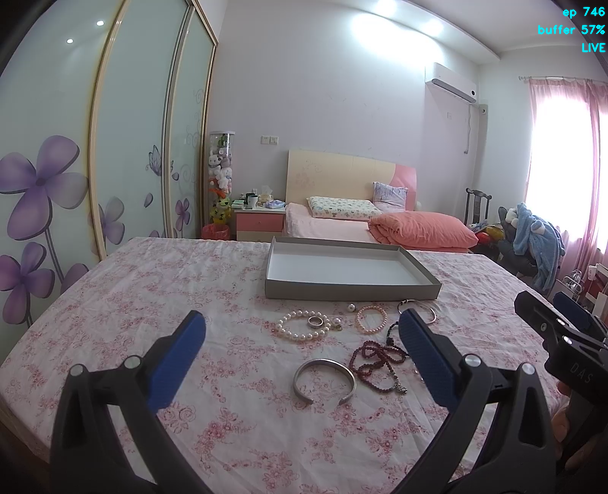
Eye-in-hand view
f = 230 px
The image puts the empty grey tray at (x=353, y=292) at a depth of 1.2 feet.
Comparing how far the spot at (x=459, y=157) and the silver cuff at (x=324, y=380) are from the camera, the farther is the spot at (x=459, y=157).
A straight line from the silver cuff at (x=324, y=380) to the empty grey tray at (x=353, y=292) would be 0.6 feet long.
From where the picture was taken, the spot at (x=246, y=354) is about 0.8 feet away.
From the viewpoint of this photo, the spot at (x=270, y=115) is 6.9 feet away.
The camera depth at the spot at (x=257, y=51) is 5.9 feet.
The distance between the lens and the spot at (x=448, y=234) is 4.4 feet.
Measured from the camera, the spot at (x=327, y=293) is 1.2 feet away.
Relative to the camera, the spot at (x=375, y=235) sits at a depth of 5.5 feet.
